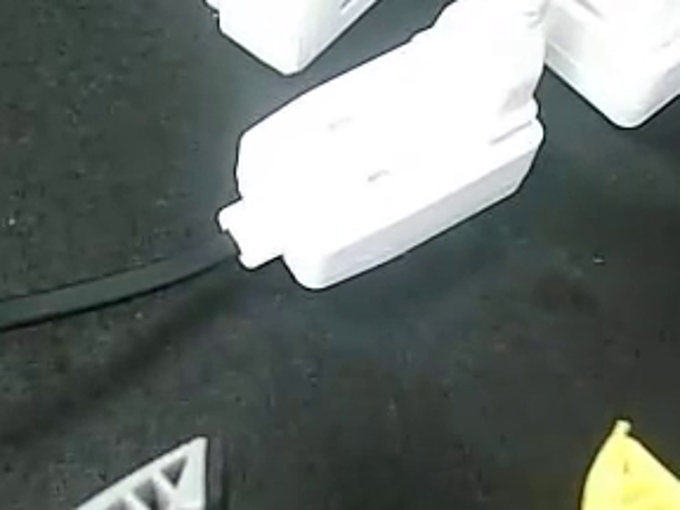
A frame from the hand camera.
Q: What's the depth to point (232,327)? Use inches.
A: 7.5 in or so.
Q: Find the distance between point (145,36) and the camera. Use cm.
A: I'd say 21.9 cm.
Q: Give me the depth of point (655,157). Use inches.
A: Close to 8.4 in.
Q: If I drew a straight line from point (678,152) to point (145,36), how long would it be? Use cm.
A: It's about 10.8 cm.
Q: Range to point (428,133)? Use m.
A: I'd say 0.186 m.
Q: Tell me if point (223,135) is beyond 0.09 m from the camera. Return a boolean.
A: True
